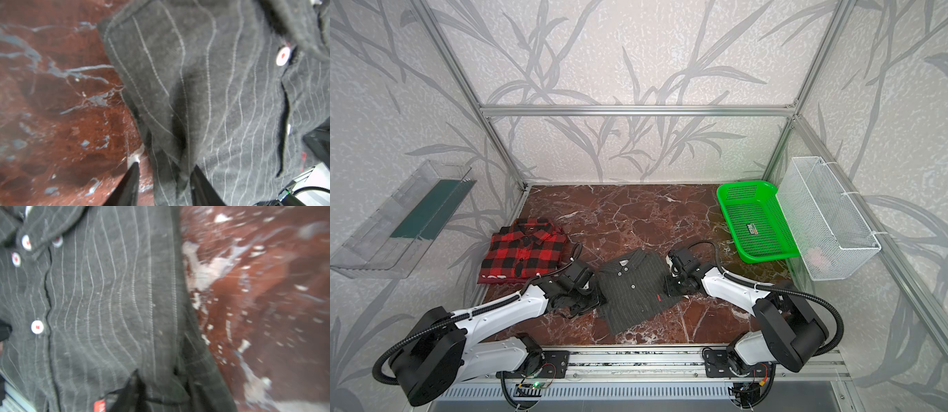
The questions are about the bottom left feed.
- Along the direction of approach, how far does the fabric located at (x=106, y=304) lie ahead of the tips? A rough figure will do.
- 3 centimeters
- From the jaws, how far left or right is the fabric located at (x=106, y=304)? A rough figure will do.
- 5 centimeters to the left
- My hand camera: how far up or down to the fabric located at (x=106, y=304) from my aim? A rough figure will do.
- 5 centimeters up
